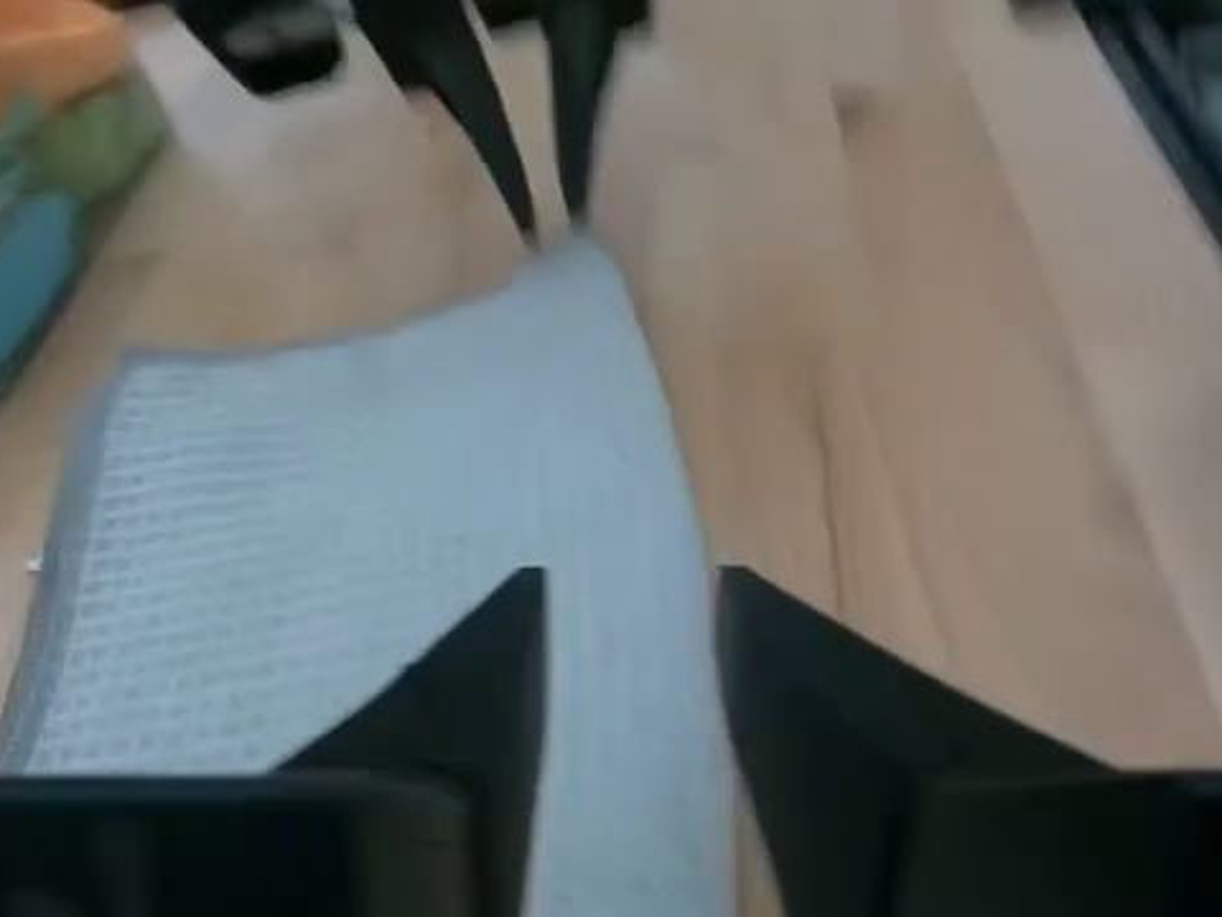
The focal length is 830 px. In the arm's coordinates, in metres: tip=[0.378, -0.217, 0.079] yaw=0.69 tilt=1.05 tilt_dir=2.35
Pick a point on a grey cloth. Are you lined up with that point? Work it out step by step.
Grey cloth: pixel (311, 487)
Spot straight below the gripper: (672, 807)
Offset right in the picture ≈ -0.100 m
Offset up in the picture ≈ 0.100 m
Picture right, in the arm's axes = (cos(yaw), sin(yaw)) = (cos(0.69), sin(0.69)) = (0.771, 0.637)
Picture up, in the arm's axes = (-sin(yaw), cos(yaw)) = (-0.637, 0.771)
Move = offset right · picture right + offset up · picture up = -0.100 · (0.771, 0.637) + 0.100 · (-0.637, 0.771) = (-0.141, 0.013) m
New position = tip + move = (0.378, -0.217) + (-0.141, 0.013) = (0.237, -0.204) m
Length of the move = √((-0.141)² + 0.013²) = 0.142 m
Lined up (within 0.02 m)? 0.142 ≥ 0.02, so no
